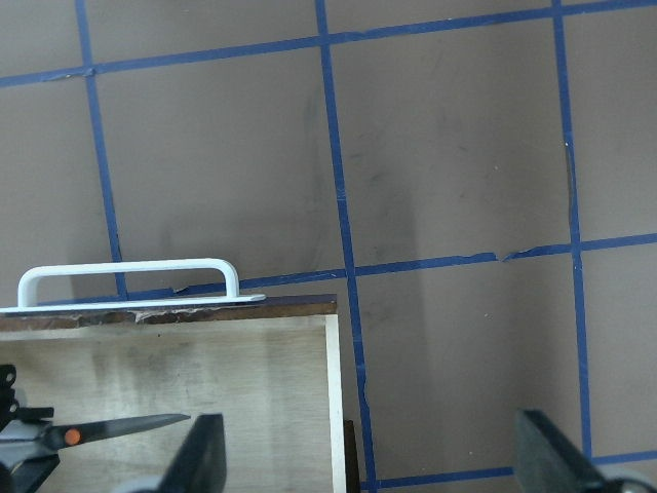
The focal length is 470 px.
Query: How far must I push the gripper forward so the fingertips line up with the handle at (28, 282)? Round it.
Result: approx. 0.20 metres
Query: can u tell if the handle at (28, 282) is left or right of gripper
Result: left
